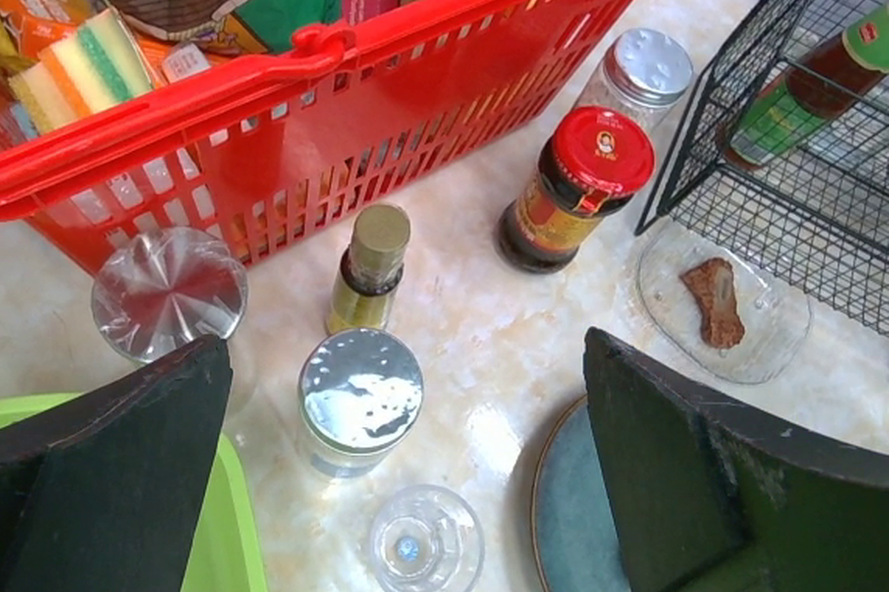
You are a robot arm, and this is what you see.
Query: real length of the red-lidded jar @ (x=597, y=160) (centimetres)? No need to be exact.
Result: 14 cm.
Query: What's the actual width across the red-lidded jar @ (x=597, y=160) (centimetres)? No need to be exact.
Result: 6 cm.
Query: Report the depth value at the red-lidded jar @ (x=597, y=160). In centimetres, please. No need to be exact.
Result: 37 cm.
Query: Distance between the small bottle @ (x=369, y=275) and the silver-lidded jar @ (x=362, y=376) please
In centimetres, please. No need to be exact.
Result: 7 cm.
